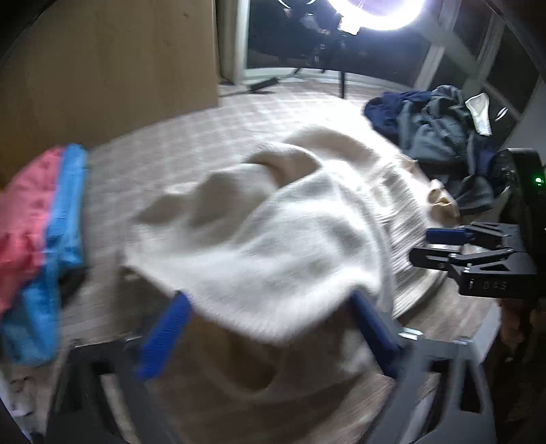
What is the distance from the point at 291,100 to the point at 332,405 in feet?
1.551

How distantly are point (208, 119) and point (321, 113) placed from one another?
206 millimetres

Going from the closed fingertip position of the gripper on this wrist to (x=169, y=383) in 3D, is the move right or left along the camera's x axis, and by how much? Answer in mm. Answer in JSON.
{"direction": "left", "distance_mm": 87}

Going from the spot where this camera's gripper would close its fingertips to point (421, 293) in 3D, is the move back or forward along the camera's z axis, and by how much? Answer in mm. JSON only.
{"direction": "forward", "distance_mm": 52}

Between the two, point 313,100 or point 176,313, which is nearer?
point 176,313

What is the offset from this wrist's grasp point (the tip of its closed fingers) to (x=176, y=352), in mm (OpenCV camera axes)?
(-80, 71, 15)

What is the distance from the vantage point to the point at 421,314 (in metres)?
0.178

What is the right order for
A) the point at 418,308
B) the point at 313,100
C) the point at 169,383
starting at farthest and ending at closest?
the point at 313,100 → the point at 418,308 → the point at 169,383

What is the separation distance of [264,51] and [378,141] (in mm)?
372

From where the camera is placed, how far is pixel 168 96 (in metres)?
0.287

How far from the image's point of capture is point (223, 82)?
38.6cm

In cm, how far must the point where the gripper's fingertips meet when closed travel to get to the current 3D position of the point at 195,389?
11.9

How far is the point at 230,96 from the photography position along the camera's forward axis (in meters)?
0.350

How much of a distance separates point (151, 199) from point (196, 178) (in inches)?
2.39

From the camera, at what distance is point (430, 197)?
0.262 meters

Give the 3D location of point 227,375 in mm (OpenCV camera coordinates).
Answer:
(-35, 118, 138)

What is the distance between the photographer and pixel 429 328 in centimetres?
16.9

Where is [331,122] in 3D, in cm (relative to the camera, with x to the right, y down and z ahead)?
(11.0, -19.5, 33.2)

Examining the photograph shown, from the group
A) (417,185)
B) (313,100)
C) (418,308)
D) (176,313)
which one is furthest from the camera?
(313,100)

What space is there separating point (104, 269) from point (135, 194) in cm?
10.0

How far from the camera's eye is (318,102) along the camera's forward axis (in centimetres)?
36.9

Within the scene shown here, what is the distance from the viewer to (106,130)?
10.44 inches

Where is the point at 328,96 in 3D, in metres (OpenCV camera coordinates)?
(0.132, -0.306, 0.395)

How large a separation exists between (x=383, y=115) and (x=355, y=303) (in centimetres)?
42.8

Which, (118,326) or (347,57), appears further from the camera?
(347,57)

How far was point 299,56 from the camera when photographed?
431 millimetres
